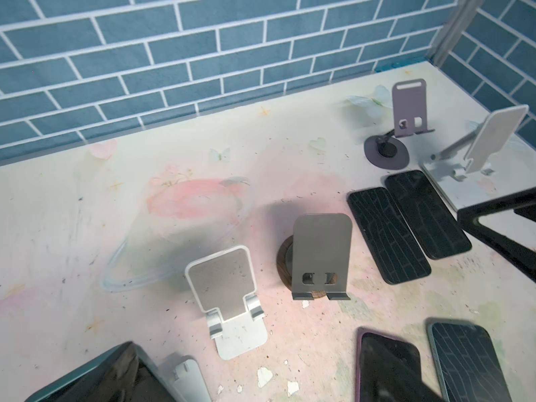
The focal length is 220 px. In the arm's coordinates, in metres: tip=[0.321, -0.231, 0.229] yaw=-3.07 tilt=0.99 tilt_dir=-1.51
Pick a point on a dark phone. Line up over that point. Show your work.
Dark phone: pixel (100, 379)
Where the gripper would land: (243, 349)
Gap right in the image ≈ -0.048 m
Gap up in the image ≈ -0.011 m
Image right, in the arm's axes = (cos(yaw), sin(yaw)) = (cos(-3.07), sin(-3.07)) = (-0.997, -0.072)
Image up, in the arm's axes = (-sin(yaw), cos(yaw)) = (0.072, -0.997)
Move = gap right * image right + gap up * image up = -0.048 * (-0.997, -0.072) + (-0.011) * (0.072, -0.997) = (0.047, 0.014) m
Goal = tip + move = (0.321, -0.231) + (0.047, 0.014) = (0.368, -0.217) m
Distance to move = sqrt(0.047^2 + 0.014^2) = 0.049 m
Lined up to begin with (within 0.02 m)? 0.049 >= 0.02, so no
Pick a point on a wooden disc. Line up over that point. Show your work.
Wooden disc: pixel (282, 264)
Where the gripper would land: (243, 349)
Gap right in the image ≈ 0.054 m
Gap up in the image ≈ 0.098 m
Image right, in the arm's axes = (cos(yaw), sin(yaw)) = (cos(-3.07), sin(-3.07)) = (-0.997, -0.072)
Image up, in the arm's axes = (-sin(yaw), cos(yaw)) = (0.072, -0.997)
Move = gap right * image right + gap up * image up = 0.054 * (-0.997, -0.072) + 0.098 * (0.072, -0.997) = (-0.047, -0.102) m
Goal = tip + move = (0.321, -0.231) + (-0.047, -0.102) = (0.274, -0.333) m
Distance to move = sqrt((-0.047)^2 + (-0.102)^2) = 0.112 m
Lined up to begin with (within 0.02 m)? 0.112 >= 0.02, so no
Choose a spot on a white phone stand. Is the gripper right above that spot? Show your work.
White phone stand: pixel (187, 378)
Where the gripper would land: (243, 349)
Gap right in the image ≈ -0.066 m
Gap up in the image ≈ -0.027 m
Image right, in the arm's axes = (cos(yaw), sin(yaw)) = (cos(-3.07), sin(-3.07)) = (-0.997, -0.072)
Image up, in the arm's axes = (-sin(yaw), cos(yaw)) = (0.072, -0.997)
Move = gap right * image right + gap up * image up = -0.066 * (-0.997, -0.072) + (-0.027) * (0.072, -0.997) = (0.064, 0.032) m
Goal = tip + move = (0.321, -0.231) + (0.064, 0.032) = (0.385, -0.199) m
Distance to move = sqrt(0.064^2 + 0.032^2) = 0.072 m
Lined up (within 0.02 m)? 0.072 >= 0.02, so no
